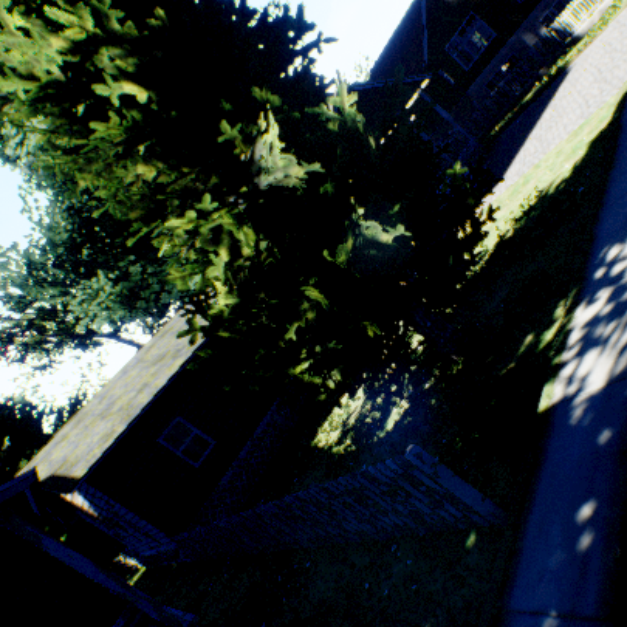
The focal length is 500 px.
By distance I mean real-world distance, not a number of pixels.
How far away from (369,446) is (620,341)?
5.96 metres

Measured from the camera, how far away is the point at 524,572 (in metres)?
4.05

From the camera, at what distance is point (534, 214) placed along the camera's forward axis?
35.1ft

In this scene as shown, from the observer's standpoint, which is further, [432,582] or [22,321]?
[22,321]

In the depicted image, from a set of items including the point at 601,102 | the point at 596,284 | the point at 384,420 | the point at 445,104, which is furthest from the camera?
the point at 445,104

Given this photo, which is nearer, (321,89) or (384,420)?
(321,89)

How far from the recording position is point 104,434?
54.2ft

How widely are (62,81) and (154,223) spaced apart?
7.33 ft

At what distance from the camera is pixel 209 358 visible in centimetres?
835

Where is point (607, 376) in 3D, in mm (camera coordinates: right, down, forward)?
(3026, 658, 4711)

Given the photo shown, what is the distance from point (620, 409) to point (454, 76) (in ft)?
111

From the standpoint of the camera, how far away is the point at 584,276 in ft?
21.4

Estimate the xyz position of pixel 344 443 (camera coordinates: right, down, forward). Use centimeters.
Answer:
(75, 296, 1122)

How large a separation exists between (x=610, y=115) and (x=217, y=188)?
29.6ft

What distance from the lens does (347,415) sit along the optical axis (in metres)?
13.2

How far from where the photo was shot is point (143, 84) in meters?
7.00

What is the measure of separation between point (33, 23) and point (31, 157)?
89.7ft

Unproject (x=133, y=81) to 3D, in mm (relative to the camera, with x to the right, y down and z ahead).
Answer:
(-2287, -3028, 6901)

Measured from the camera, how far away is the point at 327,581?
762 centimetres

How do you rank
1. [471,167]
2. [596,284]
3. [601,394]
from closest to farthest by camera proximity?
[601,394]
[596,284]
[471,167]

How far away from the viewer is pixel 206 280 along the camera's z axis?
8.27 metres

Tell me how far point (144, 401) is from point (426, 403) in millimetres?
10548
